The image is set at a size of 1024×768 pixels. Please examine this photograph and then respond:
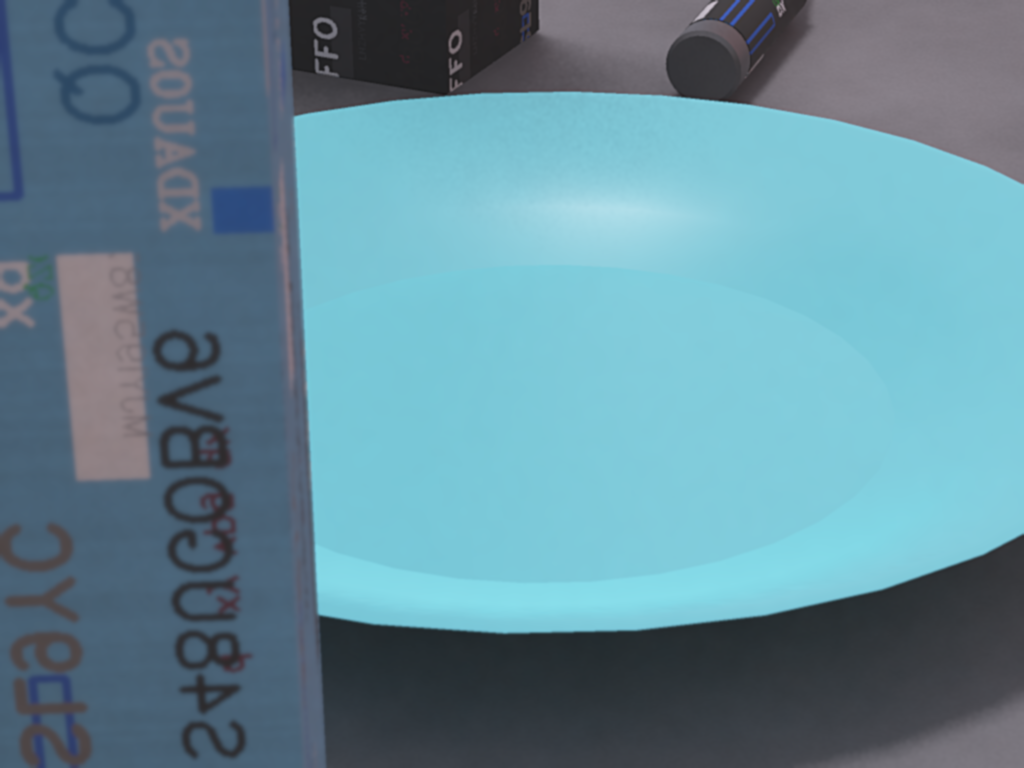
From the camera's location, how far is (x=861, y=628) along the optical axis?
0.47 m

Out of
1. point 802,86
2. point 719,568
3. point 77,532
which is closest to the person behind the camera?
point 77,532

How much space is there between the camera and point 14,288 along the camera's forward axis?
257 mm

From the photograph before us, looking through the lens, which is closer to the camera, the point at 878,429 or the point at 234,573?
the point at 234,573

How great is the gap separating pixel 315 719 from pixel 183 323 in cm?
7.4

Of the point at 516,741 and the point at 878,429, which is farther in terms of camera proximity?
the point at 878,429

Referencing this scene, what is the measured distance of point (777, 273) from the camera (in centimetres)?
58.1

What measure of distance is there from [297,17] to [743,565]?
0.894 feet

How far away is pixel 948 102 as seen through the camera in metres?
0.69

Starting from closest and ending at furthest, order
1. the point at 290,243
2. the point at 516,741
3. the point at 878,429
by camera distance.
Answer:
1. the point at 290,243
2. the point at 516,741
3. the point at 878,429

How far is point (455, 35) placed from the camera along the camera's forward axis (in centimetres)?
69.0

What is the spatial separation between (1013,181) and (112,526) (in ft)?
1.13

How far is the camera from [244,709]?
27.8 centimetres

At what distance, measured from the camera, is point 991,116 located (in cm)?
67.7

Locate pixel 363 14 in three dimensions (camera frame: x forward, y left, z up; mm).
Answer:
(694, 36, 90)

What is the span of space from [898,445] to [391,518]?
0.310ft

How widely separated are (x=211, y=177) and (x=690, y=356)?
12.07 inches

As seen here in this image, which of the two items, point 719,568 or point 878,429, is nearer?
point 719,568

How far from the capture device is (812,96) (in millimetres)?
690

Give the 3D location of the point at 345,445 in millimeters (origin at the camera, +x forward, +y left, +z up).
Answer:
(522, 30, -11)

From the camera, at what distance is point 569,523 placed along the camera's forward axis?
1.622ft

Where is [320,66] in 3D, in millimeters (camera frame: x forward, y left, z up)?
(706, 47, 79)

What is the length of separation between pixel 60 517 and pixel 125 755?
0.089 ft
